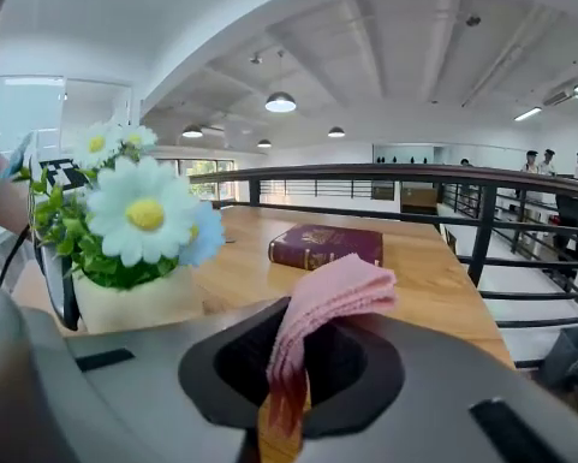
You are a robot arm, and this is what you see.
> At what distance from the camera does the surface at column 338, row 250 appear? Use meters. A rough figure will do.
0.33
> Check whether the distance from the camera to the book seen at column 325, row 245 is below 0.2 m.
Nope
